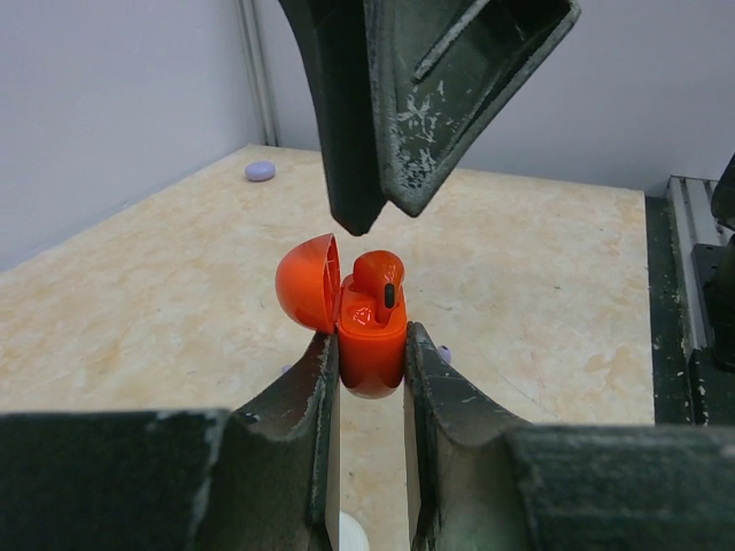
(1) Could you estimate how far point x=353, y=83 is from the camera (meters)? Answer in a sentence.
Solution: It's roughly 0.142 m from the lens.
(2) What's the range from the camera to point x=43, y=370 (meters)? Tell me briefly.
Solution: Maybe 0.402 m.
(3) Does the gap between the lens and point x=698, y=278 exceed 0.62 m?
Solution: No.
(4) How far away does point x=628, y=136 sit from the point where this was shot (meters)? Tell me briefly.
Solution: Roughly 0.653 m from the viewpoint.
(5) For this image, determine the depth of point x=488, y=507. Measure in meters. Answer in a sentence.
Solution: I'd say 0.043 m.
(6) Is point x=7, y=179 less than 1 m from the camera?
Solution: Yes.
